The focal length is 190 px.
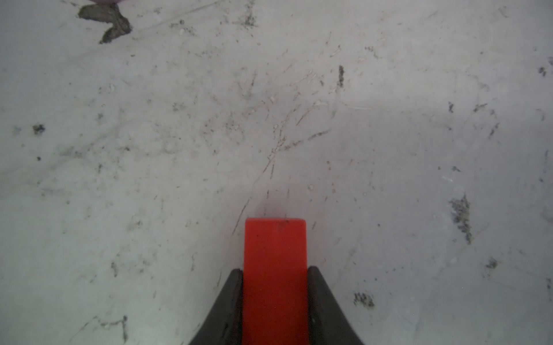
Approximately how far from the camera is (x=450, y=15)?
15.5 centimetres

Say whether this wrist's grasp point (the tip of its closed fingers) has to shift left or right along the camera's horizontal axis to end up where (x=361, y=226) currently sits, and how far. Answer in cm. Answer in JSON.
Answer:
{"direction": "right", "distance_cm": 5.4}

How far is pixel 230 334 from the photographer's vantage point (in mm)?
69

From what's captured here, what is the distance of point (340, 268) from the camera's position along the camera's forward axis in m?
0.11

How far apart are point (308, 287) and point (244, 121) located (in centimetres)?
9.1

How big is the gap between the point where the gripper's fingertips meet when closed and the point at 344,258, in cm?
4.6

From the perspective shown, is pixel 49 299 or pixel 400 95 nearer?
pixel 49 299

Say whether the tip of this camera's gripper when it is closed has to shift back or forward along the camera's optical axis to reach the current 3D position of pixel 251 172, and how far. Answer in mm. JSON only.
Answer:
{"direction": "forward", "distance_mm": 22}

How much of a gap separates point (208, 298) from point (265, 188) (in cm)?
6.2

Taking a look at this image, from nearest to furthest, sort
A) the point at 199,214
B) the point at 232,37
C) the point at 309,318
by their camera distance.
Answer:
the point at 309,318 → the point at 199,214 → the point at 232,37

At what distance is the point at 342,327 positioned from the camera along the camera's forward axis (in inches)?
2.36

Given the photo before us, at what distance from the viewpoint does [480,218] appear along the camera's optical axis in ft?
0.42

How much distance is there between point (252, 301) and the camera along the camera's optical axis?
8.4cm

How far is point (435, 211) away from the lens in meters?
0.12

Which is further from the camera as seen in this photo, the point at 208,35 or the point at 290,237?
the point at 208,35

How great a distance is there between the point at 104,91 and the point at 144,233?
0.08 metres

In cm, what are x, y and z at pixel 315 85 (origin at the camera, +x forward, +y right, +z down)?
(13.1, 2.8, -5.1)

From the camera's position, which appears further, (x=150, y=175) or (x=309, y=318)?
(x=150, y=175)

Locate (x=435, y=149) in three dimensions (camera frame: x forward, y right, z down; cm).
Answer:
(13.2, 11.0, -1.1)

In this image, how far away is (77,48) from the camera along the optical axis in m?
0.12

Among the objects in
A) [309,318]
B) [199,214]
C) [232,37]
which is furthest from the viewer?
[232,37]

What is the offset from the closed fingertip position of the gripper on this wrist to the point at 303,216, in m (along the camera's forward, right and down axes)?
(0.021, 0.019, -0.023)

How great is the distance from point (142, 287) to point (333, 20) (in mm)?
198

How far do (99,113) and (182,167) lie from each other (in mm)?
56

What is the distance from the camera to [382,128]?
0.13 metres

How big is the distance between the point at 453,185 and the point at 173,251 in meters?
0.18

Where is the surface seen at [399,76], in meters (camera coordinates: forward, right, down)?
(0.140, 0.091, -0.060)
